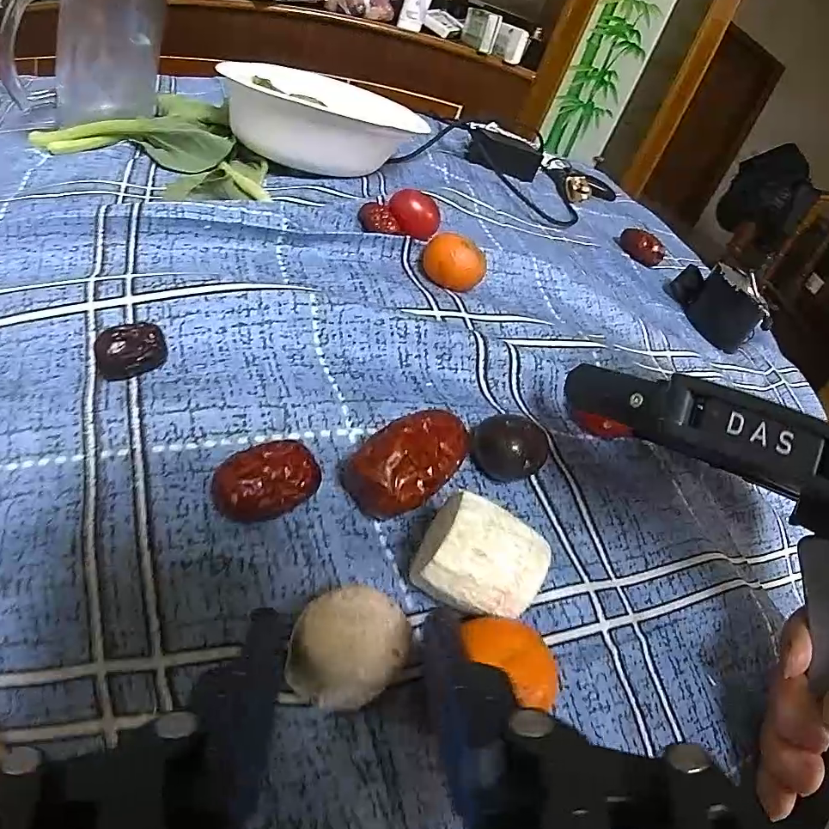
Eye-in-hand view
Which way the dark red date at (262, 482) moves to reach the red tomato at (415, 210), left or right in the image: right.
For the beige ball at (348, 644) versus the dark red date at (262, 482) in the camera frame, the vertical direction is down.
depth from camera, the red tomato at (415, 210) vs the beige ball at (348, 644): farther
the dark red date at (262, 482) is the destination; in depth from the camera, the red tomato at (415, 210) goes closer
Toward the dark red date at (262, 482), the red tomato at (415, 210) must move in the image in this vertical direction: down.
